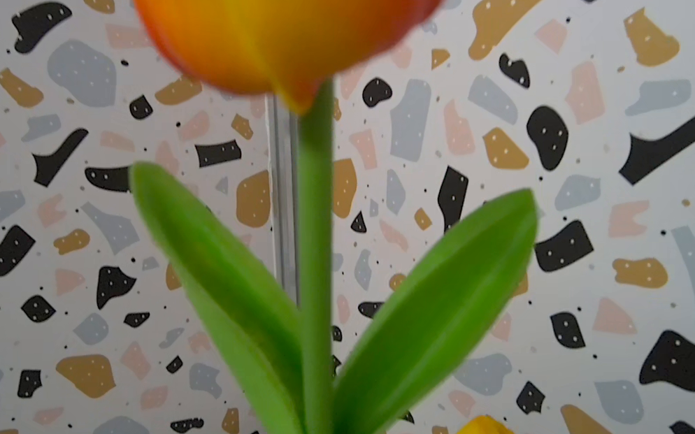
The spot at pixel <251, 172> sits 0.559 metres from the camera.
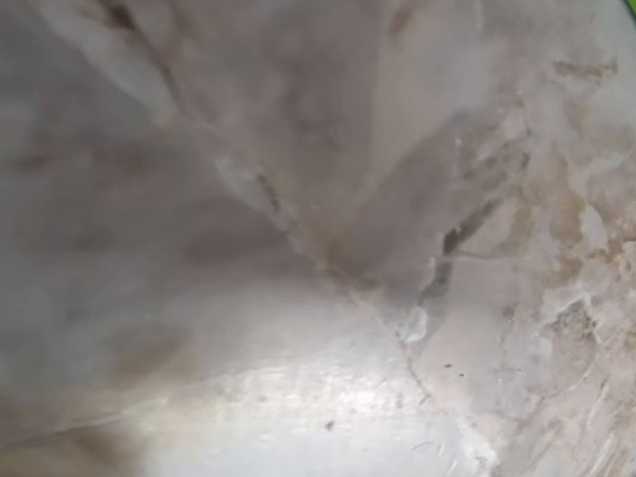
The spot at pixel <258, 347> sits 0.120 metres from the camera.
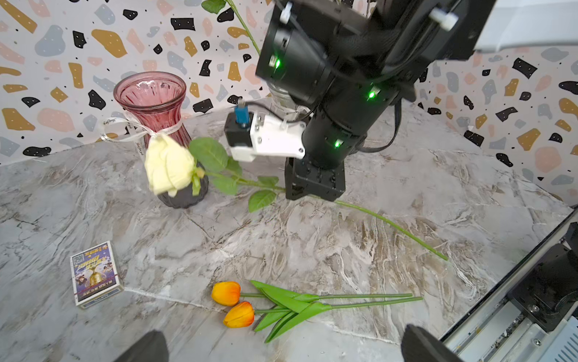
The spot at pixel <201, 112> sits 0.726 metres from the camera.
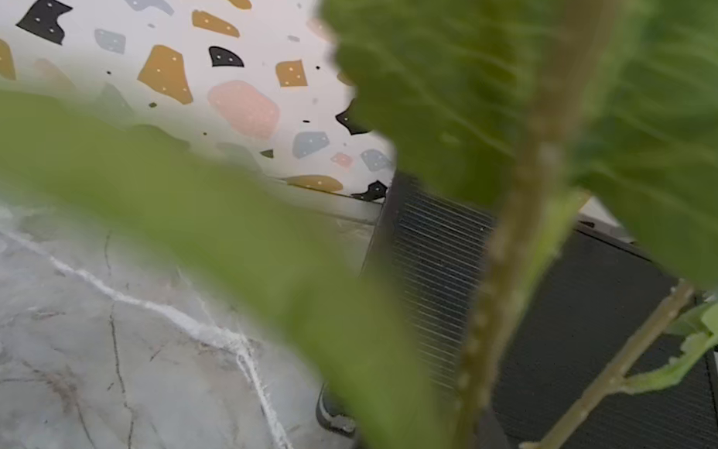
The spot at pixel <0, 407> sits 0.367 metres from the camera.
